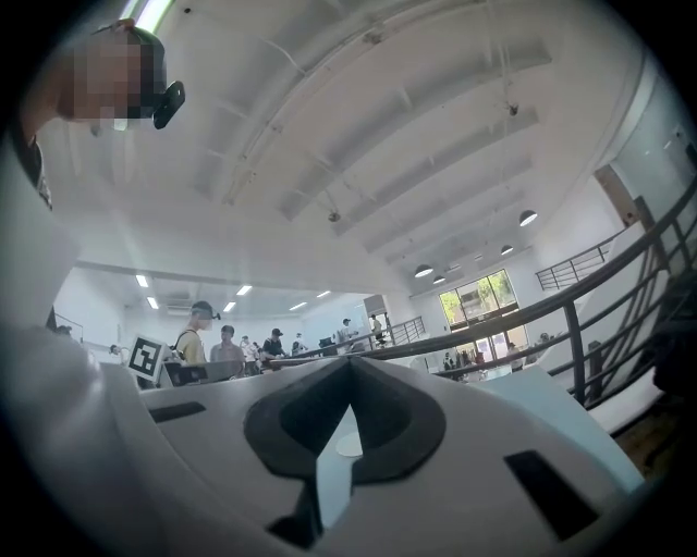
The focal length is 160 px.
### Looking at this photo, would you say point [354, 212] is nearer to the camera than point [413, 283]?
Yep

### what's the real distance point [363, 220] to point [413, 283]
The distance is about 4.77 m.

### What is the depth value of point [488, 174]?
That's 3.09 m.

